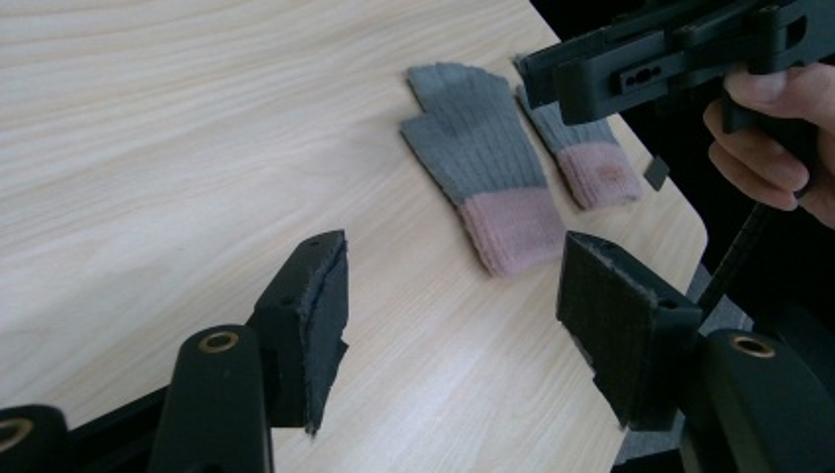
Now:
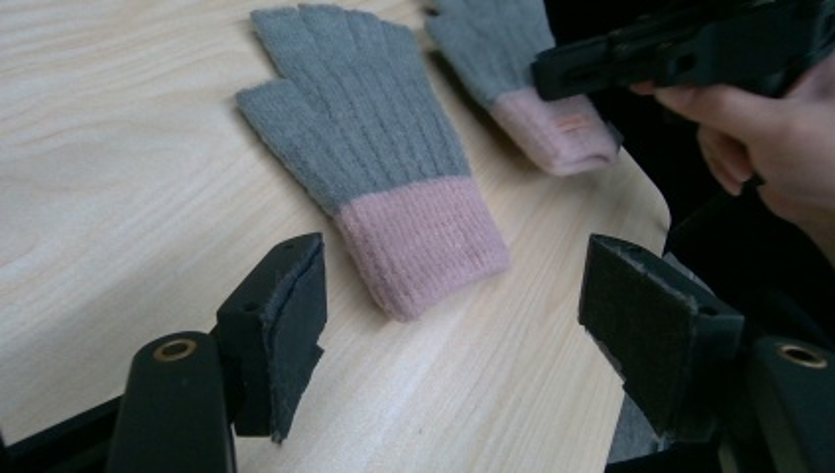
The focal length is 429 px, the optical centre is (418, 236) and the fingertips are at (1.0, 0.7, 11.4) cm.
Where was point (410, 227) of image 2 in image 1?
[508, 217]
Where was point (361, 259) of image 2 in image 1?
[477, 234]
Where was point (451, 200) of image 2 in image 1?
[535, 203]
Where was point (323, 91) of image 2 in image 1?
[452, 122]
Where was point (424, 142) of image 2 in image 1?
[516, 161]
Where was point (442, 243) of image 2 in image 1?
[528, 230]
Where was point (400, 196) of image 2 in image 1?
[502, 196]
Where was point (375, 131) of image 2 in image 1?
[484, 151]
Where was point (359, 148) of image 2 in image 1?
[475, 163]
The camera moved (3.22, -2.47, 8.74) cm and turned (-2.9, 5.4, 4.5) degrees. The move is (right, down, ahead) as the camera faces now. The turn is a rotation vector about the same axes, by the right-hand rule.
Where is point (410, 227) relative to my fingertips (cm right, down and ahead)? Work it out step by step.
Match in image 1: (508, 217)
Lens distortion: small
With the camera's turn undone = (508, 217) rotated by (2.9, -5.4, -4.5) degrees = (464, 190)
Disparity in x = 464 − 410 = 54 px
Pixels from centre = 464 − 418 = 46 px
Depth = (focal length × move right − pixels from centre × move ahead) / disparity = (429 × 3.22 − 46 × 8.74) / 54 = (1381.38 − 402.04) / 54 = 979.34 / 54 = 18.1 cm
Right of the camera = (x − centre x) × depth / focal length = (410 − 418) × 18.1 / 429 = -0.3 cm
Down from the camera = (y − centre y) × depth / focal length = (227 − 236) × 18.1 / 429 = -0.4 cm
Offset = (right, down, depth) − fingertips = (-0.3, -0.4, 18.1) − (1.0, 0.7, 11.4) = (-1.3, -1.1, 6.7) cm
Would the fingertips close on that exact spot? no
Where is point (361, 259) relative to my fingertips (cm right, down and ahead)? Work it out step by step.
Match in image 1: (477, 234)
Lens distortion: small
With the camera's turn undone = (477, 234) rotated by (2.9, -5.4, -4.5) degrees = (435, 209)
Disparity in x = 435 − 361 = 74 px
Pixels from centre = 435 − 418 = 17 px
Depth = (focal length × move right − pixels from centre × move ahead) / disparity = (429 × 3.22 − 17 × 8.74) / 74 = (1381.38 − 148.58) / 74 = 1232.8 / 74 = 16.7 cm
Right of the camera = (x − centre x) × depth / focal length = (361 − 418) × 16.7 / 429 = -2.2 cm
Down from the camera = (y − centre y) × depth / focal length = (259 − 236) × 16.7 / 429 = 0.9 cm
Offset = (right, down, depth) − fingertips = (-2.2, 0.9, 16.7) − (1.0, 0.7, 11.4) = (-3.2, 0.2, 5.3) cm
Would the fingertips close on that exact spot? no
